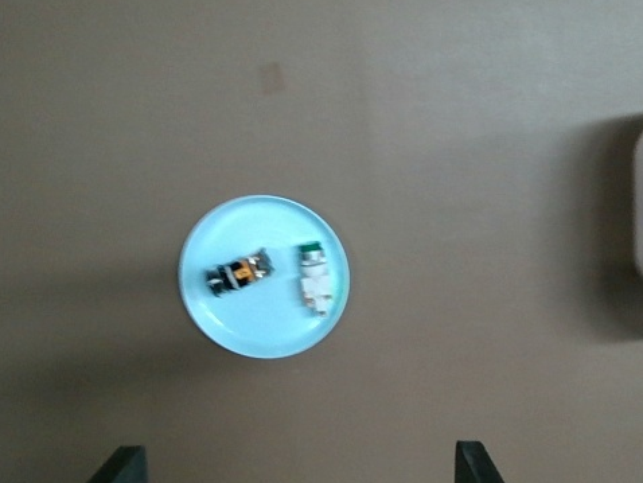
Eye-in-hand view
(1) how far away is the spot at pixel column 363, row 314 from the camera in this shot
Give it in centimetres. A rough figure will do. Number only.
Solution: 60
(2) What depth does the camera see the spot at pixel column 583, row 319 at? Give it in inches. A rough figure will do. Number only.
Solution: 23
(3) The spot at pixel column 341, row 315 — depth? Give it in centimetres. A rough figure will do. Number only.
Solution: 60
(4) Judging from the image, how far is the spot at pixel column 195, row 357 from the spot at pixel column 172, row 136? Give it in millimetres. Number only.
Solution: 254
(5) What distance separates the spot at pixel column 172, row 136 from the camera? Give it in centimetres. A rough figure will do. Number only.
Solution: 57
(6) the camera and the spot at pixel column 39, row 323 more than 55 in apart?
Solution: No.
